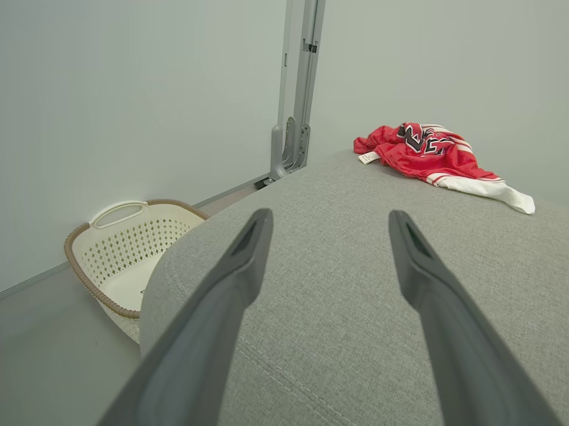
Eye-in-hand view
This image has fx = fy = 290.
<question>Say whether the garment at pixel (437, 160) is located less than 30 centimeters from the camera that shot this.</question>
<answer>No.</answer>
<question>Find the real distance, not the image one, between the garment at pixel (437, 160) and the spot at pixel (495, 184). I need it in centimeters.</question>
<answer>9.6</answer>
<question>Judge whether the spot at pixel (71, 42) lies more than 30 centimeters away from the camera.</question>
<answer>Yes.</answer>
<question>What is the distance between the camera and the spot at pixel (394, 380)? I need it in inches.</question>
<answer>8.0</answer>
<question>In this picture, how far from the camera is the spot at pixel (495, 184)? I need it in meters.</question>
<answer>0.388</answer>
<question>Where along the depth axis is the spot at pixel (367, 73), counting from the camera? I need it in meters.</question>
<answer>0.824</answer>
